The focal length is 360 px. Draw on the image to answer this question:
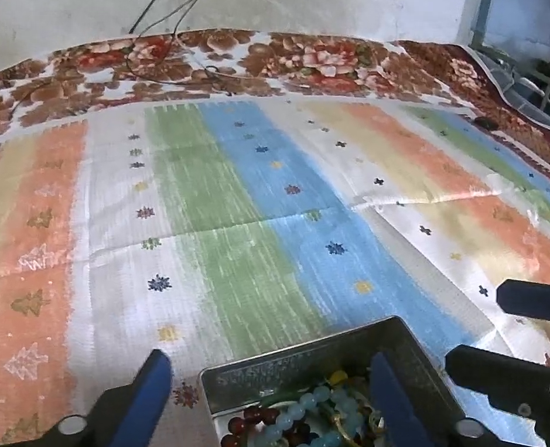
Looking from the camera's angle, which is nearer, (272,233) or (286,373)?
(286,373)

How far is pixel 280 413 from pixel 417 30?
1.461 meters

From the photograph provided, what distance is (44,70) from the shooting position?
82.0 centimetres

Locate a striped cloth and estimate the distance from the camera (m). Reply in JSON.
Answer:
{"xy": [240, 207], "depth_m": 0.434}

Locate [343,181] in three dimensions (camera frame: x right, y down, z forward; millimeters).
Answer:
(97, -60, 505)

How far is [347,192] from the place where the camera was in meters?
0.484

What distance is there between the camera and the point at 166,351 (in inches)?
10.49

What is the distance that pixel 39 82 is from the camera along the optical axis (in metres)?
0.759

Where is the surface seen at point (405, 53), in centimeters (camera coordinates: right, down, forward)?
(45.3, -60.8, 110.5)

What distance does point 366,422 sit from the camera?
217 mm

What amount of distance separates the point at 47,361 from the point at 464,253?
0.464 meters

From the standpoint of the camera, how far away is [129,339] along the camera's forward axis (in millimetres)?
270

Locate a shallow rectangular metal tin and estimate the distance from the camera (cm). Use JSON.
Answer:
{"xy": [411, 348], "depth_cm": 21.7}

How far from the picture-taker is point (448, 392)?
0.600 ft

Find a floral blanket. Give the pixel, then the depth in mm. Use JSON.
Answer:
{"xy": [205, 55], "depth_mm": 947}

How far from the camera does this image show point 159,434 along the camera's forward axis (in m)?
0.209

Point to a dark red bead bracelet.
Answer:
(246, 421)

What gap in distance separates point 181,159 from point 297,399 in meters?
0.392

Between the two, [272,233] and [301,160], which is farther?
[301,160]

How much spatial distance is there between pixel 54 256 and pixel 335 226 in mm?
321

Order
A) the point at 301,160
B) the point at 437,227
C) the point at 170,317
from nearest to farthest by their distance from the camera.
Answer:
the point at 170,317 → the point at 437,227 → the point at 301,160
